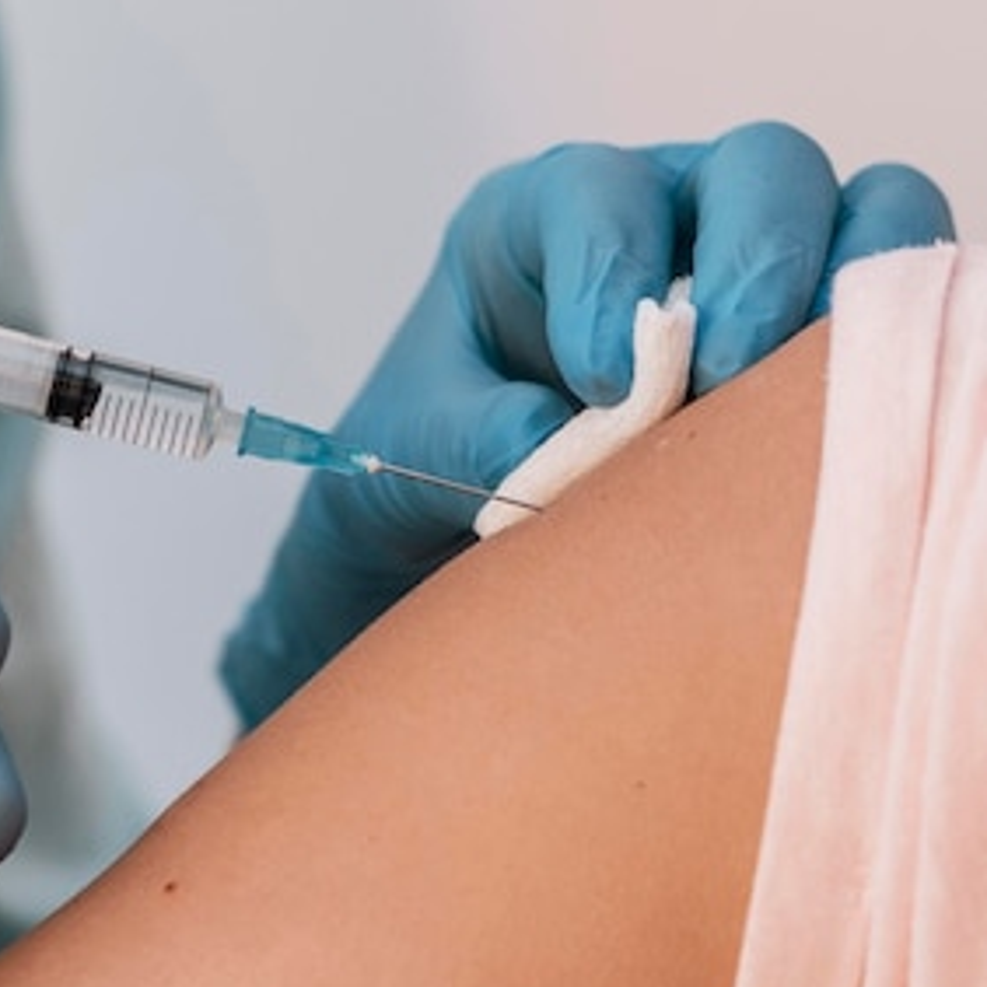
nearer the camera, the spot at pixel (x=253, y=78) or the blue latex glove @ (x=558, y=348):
the blue latex glove @ (x=558, y=348)
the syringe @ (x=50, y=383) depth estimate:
0.53 metres
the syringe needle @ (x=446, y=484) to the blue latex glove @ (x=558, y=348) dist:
0.04 metres
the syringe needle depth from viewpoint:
0.51 metres
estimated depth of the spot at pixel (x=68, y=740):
0.70 metres
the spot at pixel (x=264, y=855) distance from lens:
0.45 metres
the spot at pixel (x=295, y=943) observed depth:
0.45 metres
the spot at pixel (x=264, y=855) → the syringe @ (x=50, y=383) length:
0.10 metres
